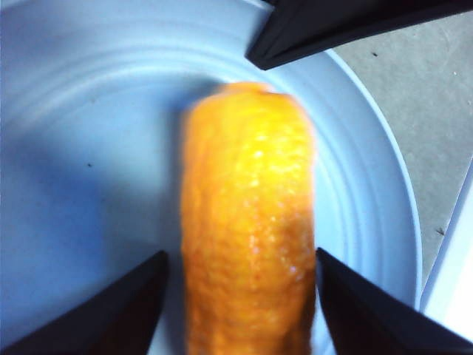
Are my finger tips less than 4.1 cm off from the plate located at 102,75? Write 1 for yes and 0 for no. 0
